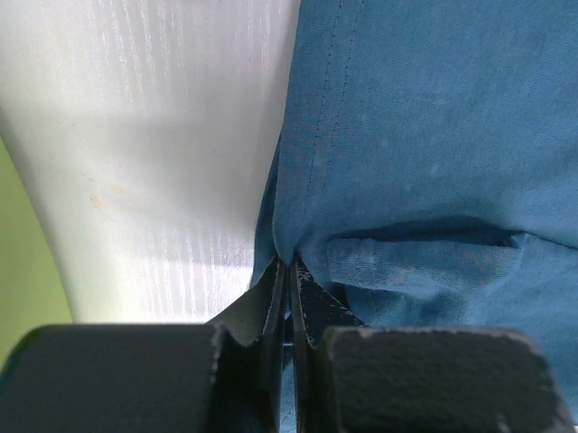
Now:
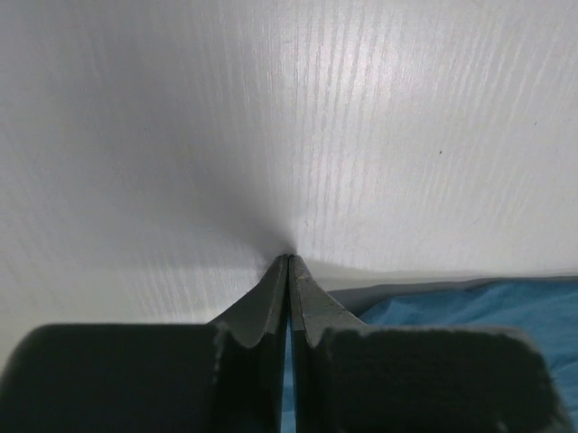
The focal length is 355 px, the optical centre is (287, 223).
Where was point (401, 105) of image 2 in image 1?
out of view
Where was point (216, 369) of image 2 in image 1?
on the gripper
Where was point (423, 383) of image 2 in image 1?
on the gripper
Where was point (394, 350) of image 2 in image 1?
on the gripper
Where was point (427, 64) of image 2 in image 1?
out of view
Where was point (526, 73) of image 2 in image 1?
out of view
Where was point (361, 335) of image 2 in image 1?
on the gripper
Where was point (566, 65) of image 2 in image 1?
out of view
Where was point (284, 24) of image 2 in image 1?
out of view
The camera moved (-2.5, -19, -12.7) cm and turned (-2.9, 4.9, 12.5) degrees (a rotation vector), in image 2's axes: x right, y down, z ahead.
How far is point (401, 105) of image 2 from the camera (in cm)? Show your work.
Same point in image 1: out of view, so can't triangulate
Estimated depth ≈ 12.1 cm
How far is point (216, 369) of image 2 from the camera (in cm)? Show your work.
Same point in image 1: it moves with the camera, so can't triangulate
Estimated depth ≈ 3.2 cm
